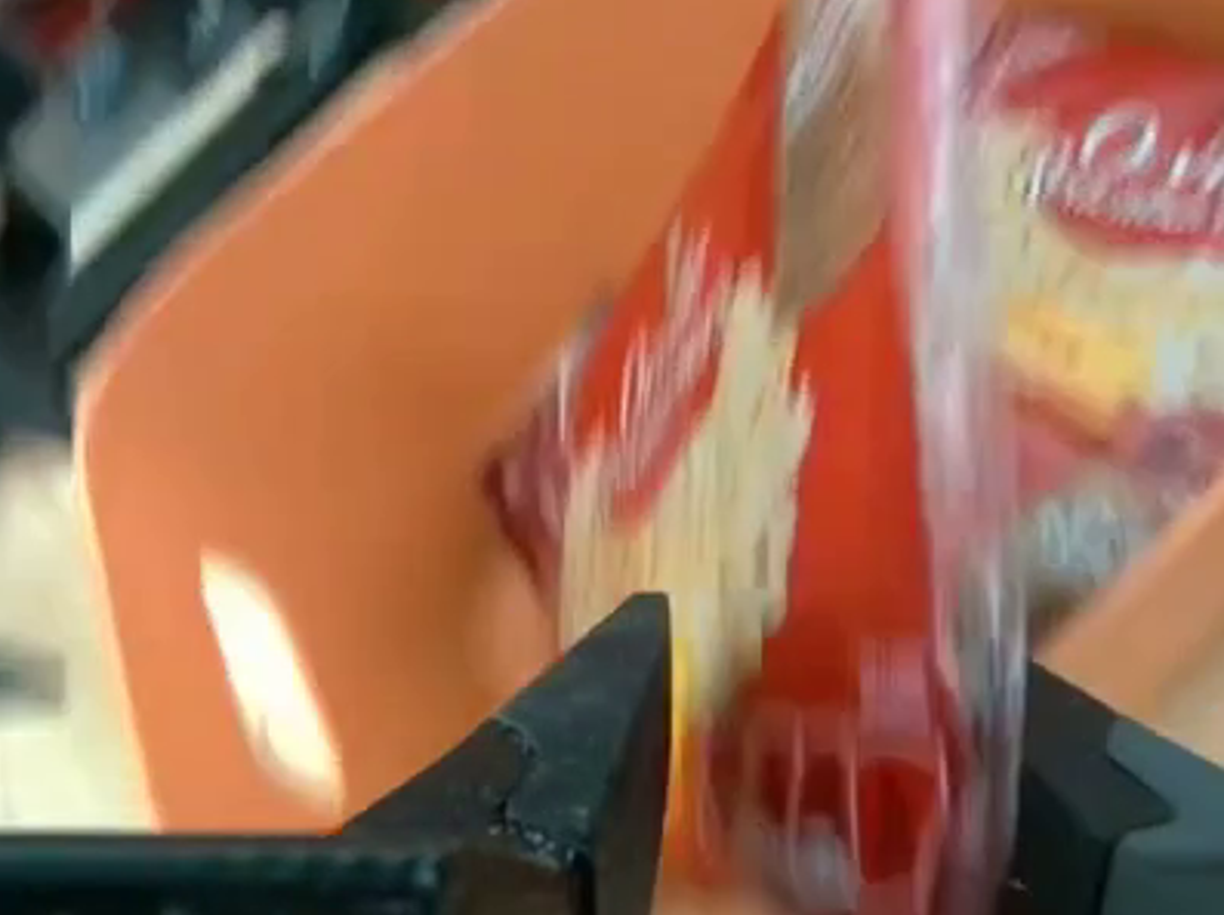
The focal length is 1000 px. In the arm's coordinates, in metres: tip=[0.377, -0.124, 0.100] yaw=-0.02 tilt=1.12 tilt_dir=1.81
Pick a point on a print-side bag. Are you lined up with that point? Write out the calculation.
Print-side bag: pixel (756, 466)
Where the gripper would land, going straight down: (762, 626)
Offset right in the image ~ 0.008 m
Offset up in the image ~ 0.005 m
Image right, in the arm's axes = (cos(yaw), sin(yaw)) = (cos(-0.02), sin(-0.02)) = (1.000, -0.020)
Image up, in the arm's axes = (-sin(yaw), cos(yaw)) = (0.020, 1.000)
Move = offset right * image right + offset up * image up = 0.008 * (1.000, -0.020) + 0.005 * (0.020, 1.000) = (0.008, 0.005) m
Target = tip + move = (0.377, -0.124) + (0.008, 0.005) = (0.385, -0.119) m
Length of the move = sqrt(0.008**2 + 0.005**2) = 0.009 m
Lined up (within 0.02 m)? 0.009 < 0.02, so yes
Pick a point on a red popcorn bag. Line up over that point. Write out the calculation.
Red popcorn bag: pixel (1222, 207)
Where the gripper would land, going straight down: (762, 626)
Offset right in the image ~ 0.078 m
Offset up in the image ~ 0.114 m
Image right, in the arm's axes = (cos(yaw), sin(yaw)) = (cos(-0.02), sin(-0.02)) = (1.000, -0.020)
Image up, in the arm's axes = (-sin(yaw), cos(yaw)) = (0.020, 1.000)
Move = offset right * image right + offset up * image up = 0.078 * (1.000, -0.020) + 0.114 * (0.020, 1.000) = (0.080, 0.112) m
Target = tip + move = (0.377, -0.124) + (0.080, 0.112) = (0.457, -0.012) m
Length of the move = sqrt(0.080**2 + 0.112**2) = 0.138 m
Lined up to begin with (within 0.02 m)? 0.138 >= 0.02, so no
